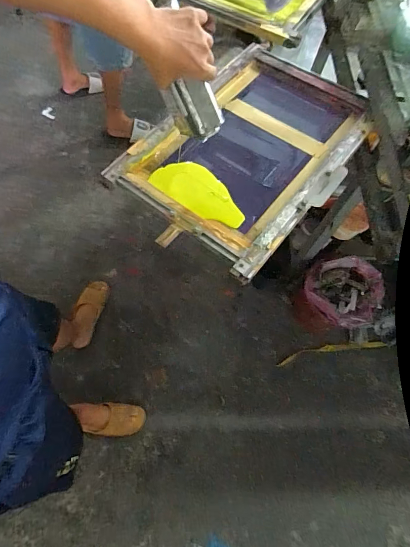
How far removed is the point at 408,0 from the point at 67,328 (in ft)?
3.982

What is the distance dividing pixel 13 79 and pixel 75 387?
5.503 feet

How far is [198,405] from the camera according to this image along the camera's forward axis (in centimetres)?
128.0

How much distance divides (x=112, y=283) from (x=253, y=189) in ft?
2.873

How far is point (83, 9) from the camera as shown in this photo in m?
0.336

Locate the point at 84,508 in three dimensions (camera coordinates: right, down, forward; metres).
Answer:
(-0.391, 0.764, 1.106)

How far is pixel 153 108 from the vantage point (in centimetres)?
183.9

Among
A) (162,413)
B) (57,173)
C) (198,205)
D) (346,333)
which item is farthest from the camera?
(57,173)

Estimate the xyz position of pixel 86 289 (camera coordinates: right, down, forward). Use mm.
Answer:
(-472, 64, 1357)

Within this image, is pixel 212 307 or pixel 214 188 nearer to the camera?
pixel 214 188

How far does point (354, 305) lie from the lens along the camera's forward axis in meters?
1.164

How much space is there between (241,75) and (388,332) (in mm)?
1144

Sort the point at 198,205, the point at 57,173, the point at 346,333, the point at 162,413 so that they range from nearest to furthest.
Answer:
the point at 198,205 < the point at 162,413 < the point at 346,333 < the point at 57,173

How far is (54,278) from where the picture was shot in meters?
1.400

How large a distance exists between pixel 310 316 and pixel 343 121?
825 mm

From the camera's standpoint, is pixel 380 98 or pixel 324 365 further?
pixel 324 365

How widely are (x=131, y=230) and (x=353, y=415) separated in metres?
1.193

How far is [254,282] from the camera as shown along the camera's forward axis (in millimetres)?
1435

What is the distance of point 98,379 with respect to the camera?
4.155ft

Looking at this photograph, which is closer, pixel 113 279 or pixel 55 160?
pixel 113 279

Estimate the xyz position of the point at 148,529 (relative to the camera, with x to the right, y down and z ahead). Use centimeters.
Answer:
(-18.8, 84.5, 112.2)

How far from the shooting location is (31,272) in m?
1.390

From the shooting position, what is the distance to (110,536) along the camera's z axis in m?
1.090
